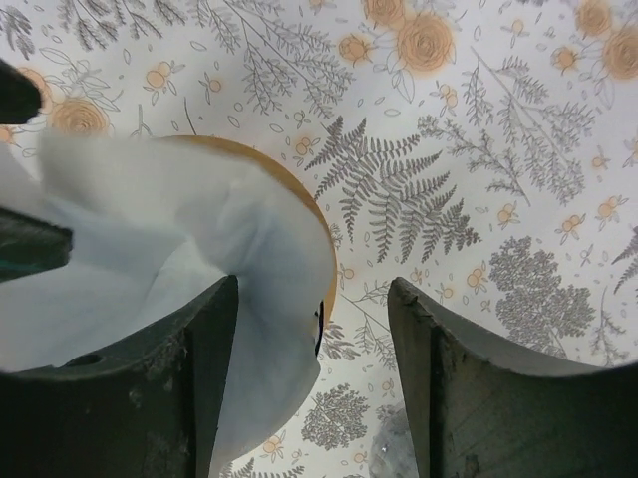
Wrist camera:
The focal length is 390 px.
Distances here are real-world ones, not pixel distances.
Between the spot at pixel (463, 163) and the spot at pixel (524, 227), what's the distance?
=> About 79 mm
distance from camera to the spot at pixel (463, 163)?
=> About 317 mm
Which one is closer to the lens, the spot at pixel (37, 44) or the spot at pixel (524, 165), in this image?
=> The spot at pixel (37, 44)
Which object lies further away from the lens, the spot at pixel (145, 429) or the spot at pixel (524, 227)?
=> The spot at pixel (524, 227)
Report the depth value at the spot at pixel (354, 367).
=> About 334 mm
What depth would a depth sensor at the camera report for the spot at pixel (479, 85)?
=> About 308 mm
